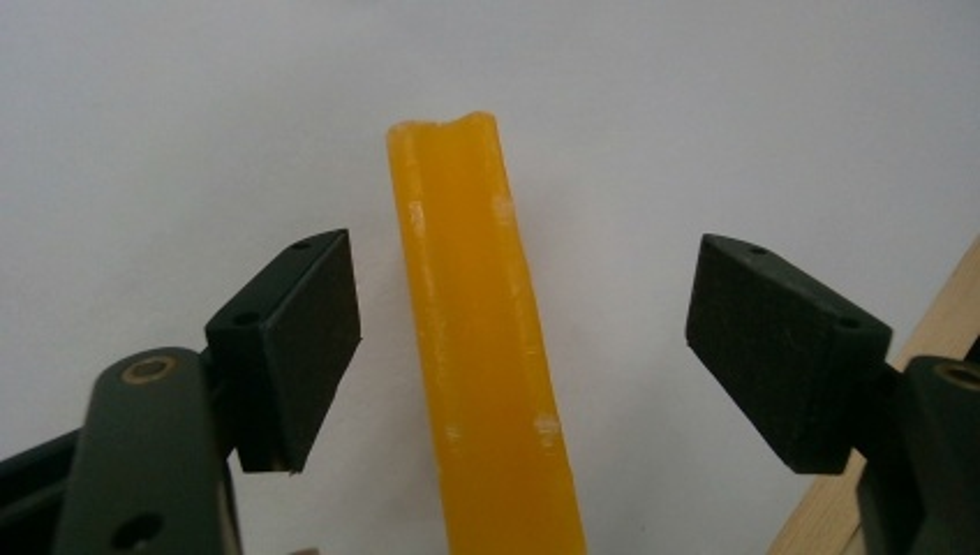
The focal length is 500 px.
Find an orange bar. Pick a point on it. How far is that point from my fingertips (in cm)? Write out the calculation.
Where the fingertips would meet: pixel (512, 256), depth: about 10.8 cm
Orange bar: pixel (505, 472), depth: about 10.5 cm
Ahead = object depth - fingertip depth = 10.5 - 10.8 = -0.3 cm
Right of the fingertips: about -0.2 cm
Down from the fingertips: about 4.5 cm
Straight-line distance = sqrt(ahead^2 + right^2 + down^2) = sqrt((-0.3)^2 + (-0.2)^2 + 4.5^2) = 4.5 cm
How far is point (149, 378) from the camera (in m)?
0.070
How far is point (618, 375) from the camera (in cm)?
18.1
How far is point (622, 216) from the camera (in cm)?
19.8
